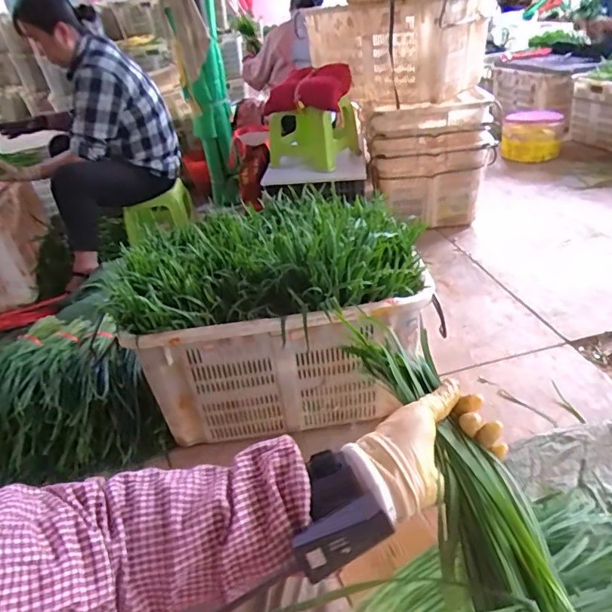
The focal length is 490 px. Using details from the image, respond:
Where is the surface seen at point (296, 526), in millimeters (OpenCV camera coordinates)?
(-7, 160, 358)

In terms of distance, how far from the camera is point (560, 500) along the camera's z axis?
2.313ft

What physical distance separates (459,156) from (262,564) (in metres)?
1.726

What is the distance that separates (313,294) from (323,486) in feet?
2.003

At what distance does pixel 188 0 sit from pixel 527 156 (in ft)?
5.650

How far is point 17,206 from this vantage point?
2072mm

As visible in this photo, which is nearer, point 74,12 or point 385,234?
point 385,234

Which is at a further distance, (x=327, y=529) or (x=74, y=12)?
(x=74, y=12)

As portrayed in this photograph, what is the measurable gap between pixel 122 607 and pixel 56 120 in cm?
213.0

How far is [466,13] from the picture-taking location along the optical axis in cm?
161.8

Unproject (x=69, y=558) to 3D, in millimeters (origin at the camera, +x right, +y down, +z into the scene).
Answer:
(-152, 162, 315)

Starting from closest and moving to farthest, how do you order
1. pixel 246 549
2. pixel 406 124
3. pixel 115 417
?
pixel 246 549, pixel 115 417, pixel 406 124

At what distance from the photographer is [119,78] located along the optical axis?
175.9cm

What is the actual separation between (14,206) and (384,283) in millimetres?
1801

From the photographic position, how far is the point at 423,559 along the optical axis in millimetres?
633

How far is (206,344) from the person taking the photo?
100.1 centimetres

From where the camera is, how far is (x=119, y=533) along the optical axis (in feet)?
1.143

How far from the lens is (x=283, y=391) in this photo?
3.583ft

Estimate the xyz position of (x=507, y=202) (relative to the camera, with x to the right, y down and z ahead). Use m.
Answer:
(0.872, -0.447, 2.119)

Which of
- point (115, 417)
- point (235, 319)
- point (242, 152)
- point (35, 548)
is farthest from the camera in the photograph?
point (242, 152)

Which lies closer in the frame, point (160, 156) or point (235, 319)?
point (235, 319)

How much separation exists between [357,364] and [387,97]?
47.43 inches

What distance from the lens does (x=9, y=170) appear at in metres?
1.723
